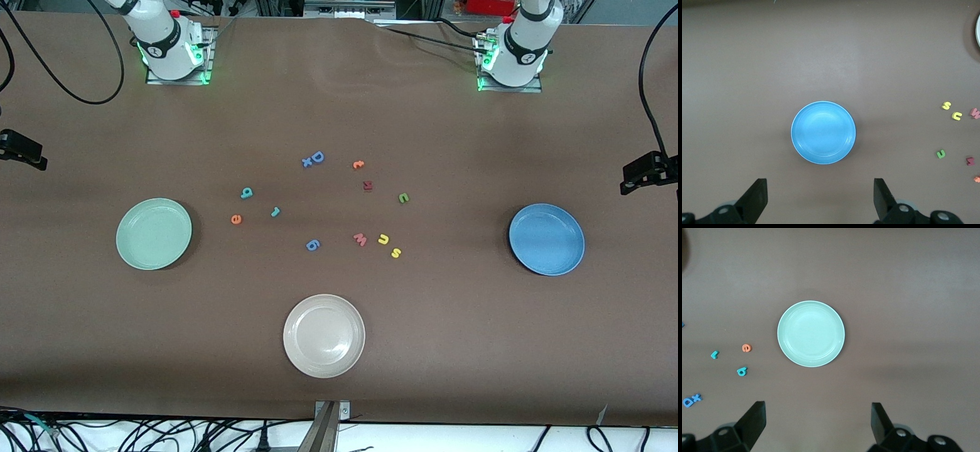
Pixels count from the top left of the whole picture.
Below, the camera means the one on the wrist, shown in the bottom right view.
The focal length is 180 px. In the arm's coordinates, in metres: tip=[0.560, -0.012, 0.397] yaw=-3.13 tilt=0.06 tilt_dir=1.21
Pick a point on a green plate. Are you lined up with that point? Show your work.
Green plate: pixel (811, 333)
Spot straight below the gripper: (830, 338)
Error right in the image ≈ -0.058 m
Error up in the image ≈ 0.016 m
Image right, in the arm's axes = (cos(yaw), sin(yaw)) = (cos(-3.13), sin(-3.13)) = (-1.000, -0.012)
Image up, in the arm's axes = (-sin(yaw), cos(yaw)) = (0.012, -1.000)
Move = error right × image right + error up × image up = -0.058 × (-1.000, -0.012) + 0.016 × (0.012, -1.000) = (0.058, -0.015) m
Goal = tip + move = (0.560, -0.012) + (0.058, -0.015) = (0.618, -0.027) m
Length of the move = √(0.058² + (-0.015)²) = 0.060 m
Lined up (within 0.02 m)? 0.060 ≥ 0.02, so no
